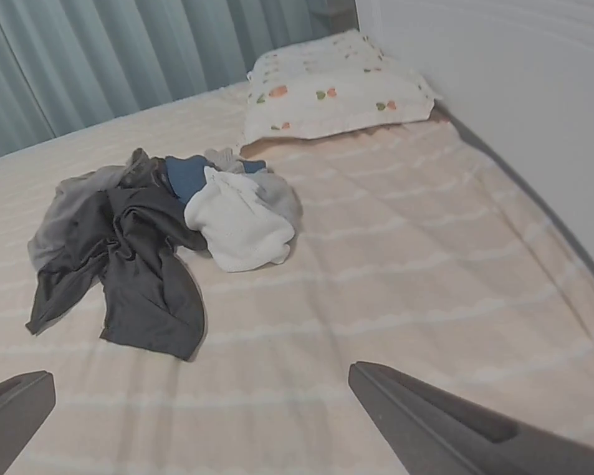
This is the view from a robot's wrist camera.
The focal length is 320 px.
Operator: depth of pixel (479, 189)
Reply in plain English.
Robot: The camera is 50.0 centimetres from pixel (479, 189).
Operator: depth of pixel (253, 81)
Reply in plain English.
Robot: The camera is 91.3 centimetres from pixel (253, 81).
Operator: depth of pixel (317, 251)
Reply in plain English.
Robot: The camera is 45.9 centimetres from pixel (317, 251).
Operator: depth of pixel (223, 67)
Reply in plain English.
Robot: The camera is 141.3 centimetres from pixel (223, 67).
Operator: depth of pixel (181, 417)
Reply in plain English.
Robot: The camera is 29.7 centimetres from pixel (181, 417).
